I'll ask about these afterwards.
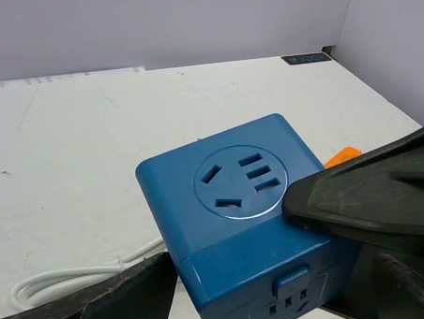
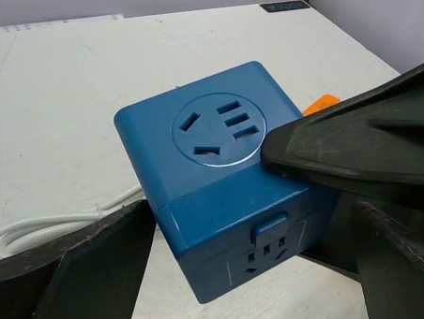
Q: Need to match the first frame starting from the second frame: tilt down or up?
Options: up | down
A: up
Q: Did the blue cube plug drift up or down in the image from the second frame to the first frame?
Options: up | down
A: down
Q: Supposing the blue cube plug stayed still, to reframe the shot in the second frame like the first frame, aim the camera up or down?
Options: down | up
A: up
